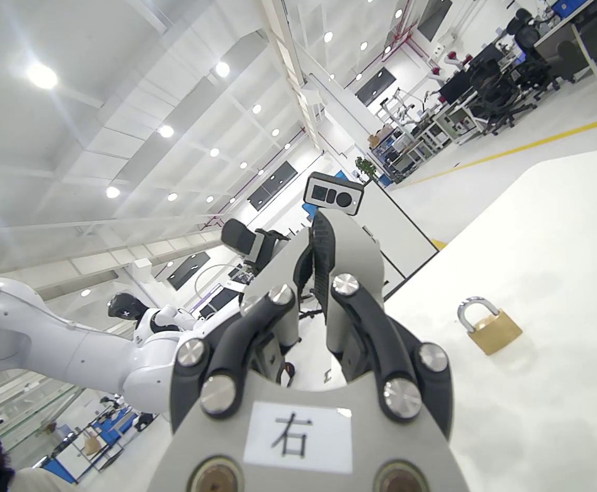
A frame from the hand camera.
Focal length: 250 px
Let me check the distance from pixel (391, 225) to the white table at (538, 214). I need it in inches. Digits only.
71.5

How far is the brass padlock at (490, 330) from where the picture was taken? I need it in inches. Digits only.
10.0

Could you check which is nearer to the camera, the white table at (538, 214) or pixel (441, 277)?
white table at (538, 214)

